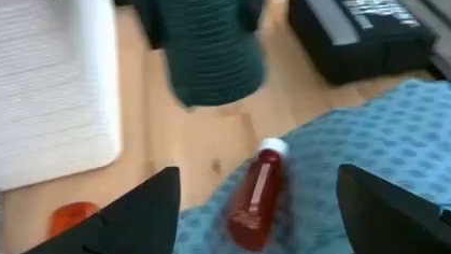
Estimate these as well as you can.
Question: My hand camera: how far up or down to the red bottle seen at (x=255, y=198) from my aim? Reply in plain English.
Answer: It's 9.8 cm down.

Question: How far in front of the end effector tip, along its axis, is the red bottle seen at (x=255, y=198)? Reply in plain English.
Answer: I'd say 14.8 cm.

